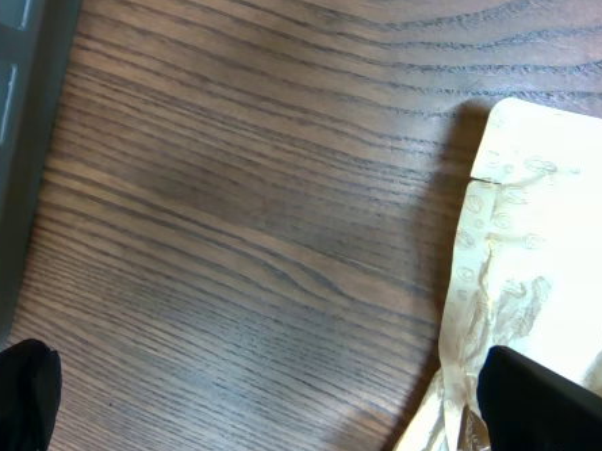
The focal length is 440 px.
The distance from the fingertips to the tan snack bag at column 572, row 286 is 3.6 inches.
